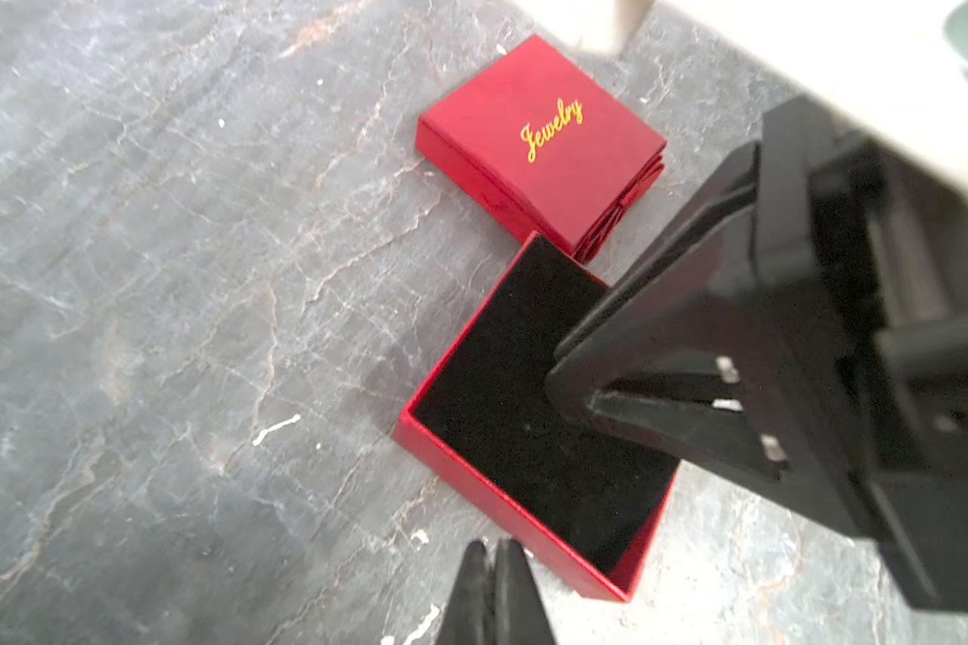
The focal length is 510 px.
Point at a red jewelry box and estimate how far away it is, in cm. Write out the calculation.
Position in the image: (538, 144)
Endpoints: (464, 84), (622, 214)
Size in the image = sqrt((622 - 464)**2 + (214 - 84)**2) = 205 px
Real size ~ 8.9 cm
Distance from the camera = focal length * real size / size in the image = 510 * 8.9 / 205 = 22.1 cm
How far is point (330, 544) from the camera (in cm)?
15.9
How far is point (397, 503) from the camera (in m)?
0.168
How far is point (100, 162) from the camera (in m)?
0.193
